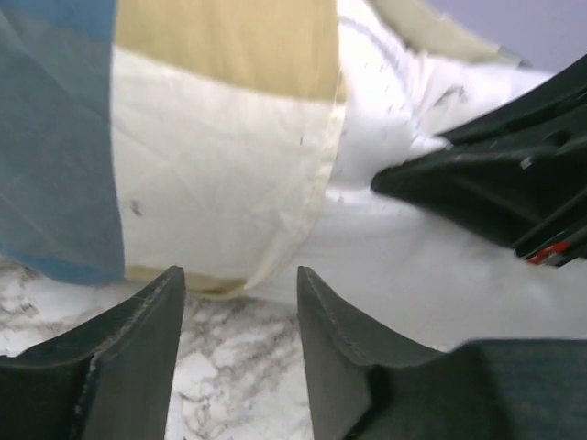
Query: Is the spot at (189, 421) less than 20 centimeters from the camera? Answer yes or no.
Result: No
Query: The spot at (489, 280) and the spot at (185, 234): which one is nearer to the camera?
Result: The spot at (185, 234)
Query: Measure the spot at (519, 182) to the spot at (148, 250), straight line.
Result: 19.5 centimeters
